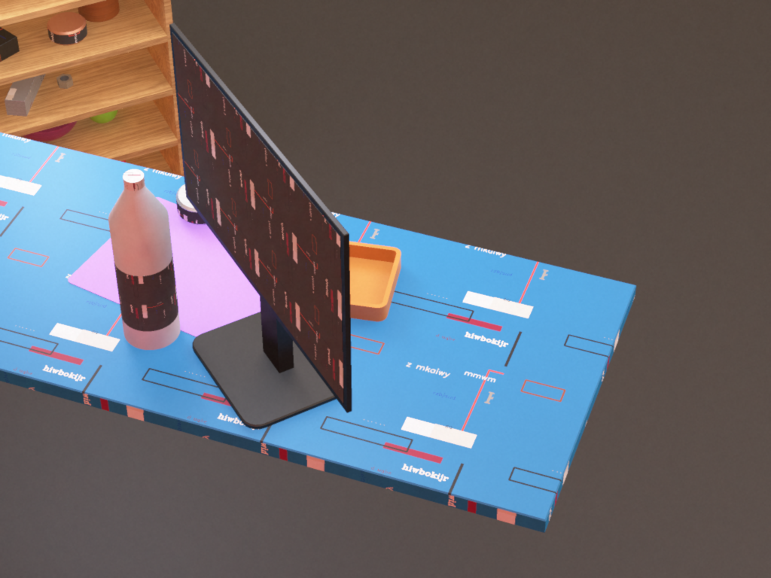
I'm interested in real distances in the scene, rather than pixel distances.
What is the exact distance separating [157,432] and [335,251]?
1.499 metres

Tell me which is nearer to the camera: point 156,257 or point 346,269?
point 346,269

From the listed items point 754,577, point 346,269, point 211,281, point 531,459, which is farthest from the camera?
point 754,577

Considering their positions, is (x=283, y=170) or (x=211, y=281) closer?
(x=283, y=170)

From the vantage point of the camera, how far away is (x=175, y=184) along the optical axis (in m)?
3.052

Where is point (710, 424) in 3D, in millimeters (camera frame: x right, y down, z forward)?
(672, 280, 3706)

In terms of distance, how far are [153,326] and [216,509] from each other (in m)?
0.894

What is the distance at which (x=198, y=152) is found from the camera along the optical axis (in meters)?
2.659

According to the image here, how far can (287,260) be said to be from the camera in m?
2.465

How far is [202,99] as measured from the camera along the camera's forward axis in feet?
8.380

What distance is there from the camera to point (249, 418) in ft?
8.673

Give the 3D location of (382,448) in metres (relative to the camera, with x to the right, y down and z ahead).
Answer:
(-0.005, 0.232, 2.615)

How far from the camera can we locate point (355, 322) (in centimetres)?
280.7

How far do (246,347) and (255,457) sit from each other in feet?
3.024

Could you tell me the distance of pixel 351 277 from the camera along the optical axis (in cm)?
287.9

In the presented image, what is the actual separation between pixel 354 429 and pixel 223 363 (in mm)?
236

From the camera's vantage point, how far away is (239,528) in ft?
11.488

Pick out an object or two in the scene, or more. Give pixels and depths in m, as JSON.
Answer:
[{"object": "monitor", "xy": [269, 254], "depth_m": 2.526}]
